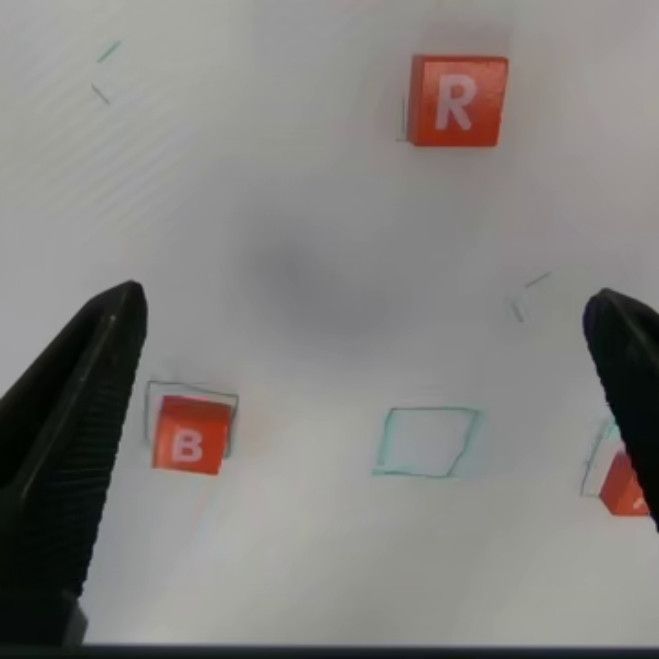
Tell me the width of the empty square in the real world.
43 millimetres
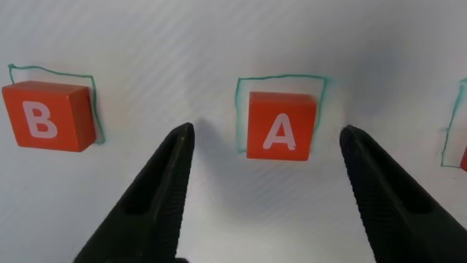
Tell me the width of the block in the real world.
30 millimetres
